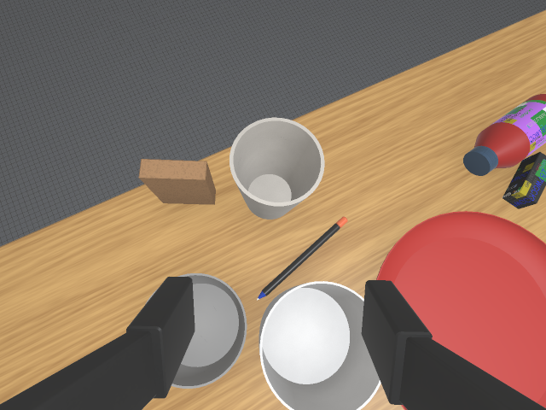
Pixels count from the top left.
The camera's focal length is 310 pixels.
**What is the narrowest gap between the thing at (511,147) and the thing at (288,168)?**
18.8 cm

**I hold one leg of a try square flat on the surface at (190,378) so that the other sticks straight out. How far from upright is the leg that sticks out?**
83°

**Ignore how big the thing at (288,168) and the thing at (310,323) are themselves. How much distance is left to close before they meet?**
6.0 cm

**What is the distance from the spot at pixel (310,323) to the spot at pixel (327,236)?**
8.7 cm

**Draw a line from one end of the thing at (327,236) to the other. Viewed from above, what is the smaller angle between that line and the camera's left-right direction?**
41°

